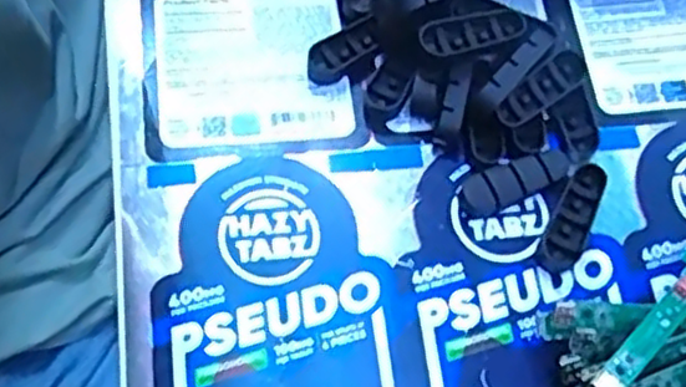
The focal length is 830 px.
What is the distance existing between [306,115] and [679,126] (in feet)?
0.539

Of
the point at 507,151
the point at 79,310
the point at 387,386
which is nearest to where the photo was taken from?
the point at 387,386

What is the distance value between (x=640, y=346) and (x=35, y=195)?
1.172ft

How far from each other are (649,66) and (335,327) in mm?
188

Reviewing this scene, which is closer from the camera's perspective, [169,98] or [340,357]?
[340,357]

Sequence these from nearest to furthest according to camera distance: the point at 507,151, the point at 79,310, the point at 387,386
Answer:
the point at 387,386
the point at 507,151
the point at 79,310

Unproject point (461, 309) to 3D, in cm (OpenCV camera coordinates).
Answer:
(4.7, 4.6, 33.3)

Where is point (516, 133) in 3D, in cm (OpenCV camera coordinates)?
(7.2, -2.5, 35.1)

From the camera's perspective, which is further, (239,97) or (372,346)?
(239,97)

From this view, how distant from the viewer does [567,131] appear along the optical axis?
14.09 inches

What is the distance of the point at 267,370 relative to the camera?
316 mm

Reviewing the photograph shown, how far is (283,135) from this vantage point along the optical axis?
357 millimetres

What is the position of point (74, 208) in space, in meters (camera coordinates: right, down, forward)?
(-0.169, 0.009, 0.521)

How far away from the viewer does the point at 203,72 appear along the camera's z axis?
1.188ft

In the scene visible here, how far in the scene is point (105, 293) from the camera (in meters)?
0.523

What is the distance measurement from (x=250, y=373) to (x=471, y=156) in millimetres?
128

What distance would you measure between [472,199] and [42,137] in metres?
0.286

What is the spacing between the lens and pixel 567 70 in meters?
0.358

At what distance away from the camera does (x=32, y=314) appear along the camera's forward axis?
506 millimetres

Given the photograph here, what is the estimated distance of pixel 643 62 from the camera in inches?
15.07

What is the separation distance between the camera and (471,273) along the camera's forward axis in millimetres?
338

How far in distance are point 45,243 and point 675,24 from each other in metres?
0.377

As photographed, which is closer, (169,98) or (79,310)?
(169,98)
